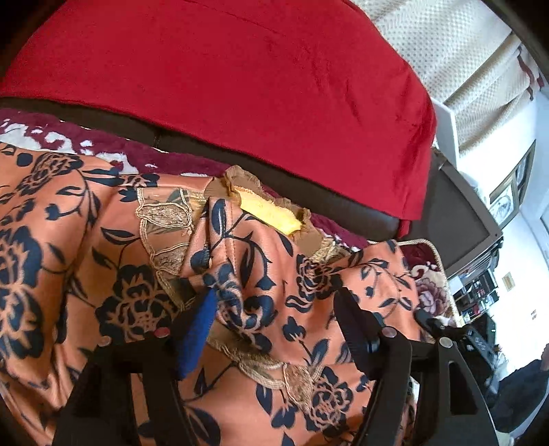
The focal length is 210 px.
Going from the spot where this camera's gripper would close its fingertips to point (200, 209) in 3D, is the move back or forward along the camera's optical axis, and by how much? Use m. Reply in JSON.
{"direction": "forward", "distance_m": 0.055}

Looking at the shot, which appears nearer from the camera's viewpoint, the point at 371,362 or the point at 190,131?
the point at 371,362

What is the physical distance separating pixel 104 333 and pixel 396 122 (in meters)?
0.62

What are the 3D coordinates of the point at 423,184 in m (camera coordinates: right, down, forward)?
(0.444, -0.144, 0.491)

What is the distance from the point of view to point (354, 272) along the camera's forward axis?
0.20 meters

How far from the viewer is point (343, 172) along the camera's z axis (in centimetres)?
39.4

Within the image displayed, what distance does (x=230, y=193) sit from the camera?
0.20 m

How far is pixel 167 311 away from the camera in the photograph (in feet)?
0.41

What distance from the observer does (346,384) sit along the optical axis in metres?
0.14

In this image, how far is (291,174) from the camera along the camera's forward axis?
362mm

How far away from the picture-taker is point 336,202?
16.49 inches

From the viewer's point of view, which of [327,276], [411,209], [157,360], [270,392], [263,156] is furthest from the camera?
[411,209]

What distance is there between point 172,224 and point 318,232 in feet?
0.59

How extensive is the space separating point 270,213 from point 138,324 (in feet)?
0.54

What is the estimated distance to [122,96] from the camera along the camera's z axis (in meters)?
0.20

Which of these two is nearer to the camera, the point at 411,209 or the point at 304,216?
the point at 304,216

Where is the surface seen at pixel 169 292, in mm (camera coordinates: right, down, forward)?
(-72, 42, 132)

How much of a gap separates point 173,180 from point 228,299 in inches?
5.10

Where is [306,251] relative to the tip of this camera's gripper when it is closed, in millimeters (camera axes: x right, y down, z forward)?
(40, -14, 108)

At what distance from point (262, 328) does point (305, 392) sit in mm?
66

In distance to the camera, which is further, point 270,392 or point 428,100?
point 428,100

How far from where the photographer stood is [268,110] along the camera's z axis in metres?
0.30

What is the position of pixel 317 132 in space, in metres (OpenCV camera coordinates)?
(0.082, -0.181, 0.346)

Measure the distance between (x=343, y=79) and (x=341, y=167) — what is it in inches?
7.56

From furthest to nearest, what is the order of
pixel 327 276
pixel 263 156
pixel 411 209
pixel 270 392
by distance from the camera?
pixel 411 209 → pixel 263 156 → pixel 327 276 → pixel 270 392

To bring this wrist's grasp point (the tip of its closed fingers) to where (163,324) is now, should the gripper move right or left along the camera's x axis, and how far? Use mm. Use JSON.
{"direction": "left", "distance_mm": 72}

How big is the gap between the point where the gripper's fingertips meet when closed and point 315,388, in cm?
9.6
